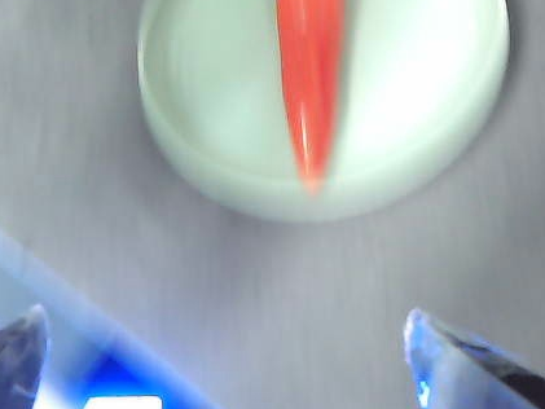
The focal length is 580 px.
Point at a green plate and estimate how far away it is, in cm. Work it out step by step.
Position in the image: (425, 57)
Edges: (139, 65), (505, 61)
Size in the image = sqrt((505 - 139)^2 + (65 - 61)^2) = 366 px
Physical size ≈ 20.1 cm
Depth = focal length * physical size / size in the image = 580 * 20.1 / 366 = 31.9 cm
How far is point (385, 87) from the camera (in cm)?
32.0
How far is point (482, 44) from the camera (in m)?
0.299
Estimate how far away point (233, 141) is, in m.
0.339
